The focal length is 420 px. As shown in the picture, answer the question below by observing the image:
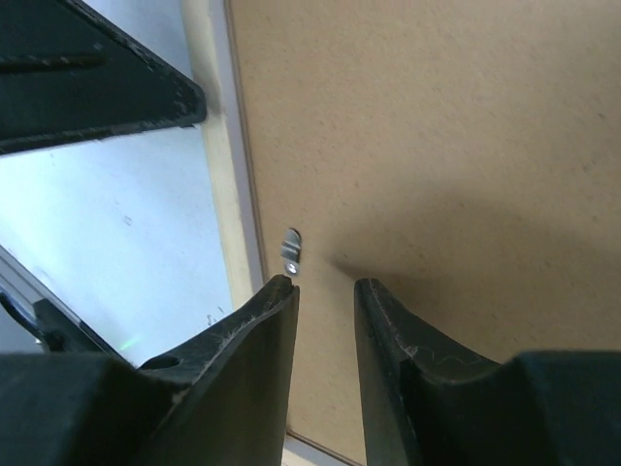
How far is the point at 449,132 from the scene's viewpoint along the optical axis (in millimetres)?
121

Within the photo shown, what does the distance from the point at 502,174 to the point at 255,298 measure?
0.253 feet

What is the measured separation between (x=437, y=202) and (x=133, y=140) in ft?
0.582

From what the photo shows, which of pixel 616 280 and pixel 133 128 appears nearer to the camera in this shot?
pixel 616 280

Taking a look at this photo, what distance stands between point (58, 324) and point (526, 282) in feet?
1.286

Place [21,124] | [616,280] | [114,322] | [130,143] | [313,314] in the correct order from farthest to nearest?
[114,322], [130,143], [313,314], [21,124], [616,280]

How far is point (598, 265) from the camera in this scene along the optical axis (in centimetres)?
10.8

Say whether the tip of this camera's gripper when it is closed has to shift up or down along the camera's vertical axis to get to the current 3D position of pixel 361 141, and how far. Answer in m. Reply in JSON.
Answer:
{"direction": "up", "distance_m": 0.049}

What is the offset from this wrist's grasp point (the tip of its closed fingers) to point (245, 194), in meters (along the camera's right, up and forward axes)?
(-0.033, 0.034, 0.032)

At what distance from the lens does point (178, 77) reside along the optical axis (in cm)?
14.8

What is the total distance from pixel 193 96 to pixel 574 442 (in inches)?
5.90

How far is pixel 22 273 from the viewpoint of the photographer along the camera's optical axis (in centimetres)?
41.7

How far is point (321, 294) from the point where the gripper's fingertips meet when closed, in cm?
2.5

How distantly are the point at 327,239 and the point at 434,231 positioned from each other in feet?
0.143

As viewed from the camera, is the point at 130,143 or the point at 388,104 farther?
the point at 130,143

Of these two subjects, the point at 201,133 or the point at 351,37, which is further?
the point at 201,133

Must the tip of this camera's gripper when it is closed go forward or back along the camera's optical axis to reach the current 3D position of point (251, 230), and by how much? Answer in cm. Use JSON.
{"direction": "forward", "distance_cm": 3.7}

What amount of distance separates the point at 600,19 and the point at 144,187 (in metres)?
0.223

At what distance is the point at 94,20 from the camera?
0.132 metres

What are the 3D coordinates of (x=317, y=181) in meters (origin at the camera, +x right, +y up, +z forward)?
(0.003, 0.019, 0.156)

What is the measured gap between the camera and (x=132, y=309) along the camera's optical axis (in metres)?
0.306

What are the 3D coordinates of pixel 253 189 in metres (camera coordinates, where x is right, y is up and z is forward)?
(-0.024, 0.018, 0.180)

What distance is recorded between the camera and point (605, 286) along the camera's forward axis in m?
0.108

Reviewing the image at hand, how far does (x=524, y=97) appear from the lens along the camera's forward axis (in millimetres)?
106

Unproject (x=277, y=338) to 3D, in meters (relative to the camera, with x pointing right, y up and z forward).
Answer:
(-0.008, -0.028, 0.112)

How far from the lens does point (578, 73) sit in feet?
0.322

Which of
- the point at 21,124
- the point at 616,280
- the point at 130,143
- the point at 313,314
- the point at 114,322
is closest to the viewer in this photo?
the point at 616,280
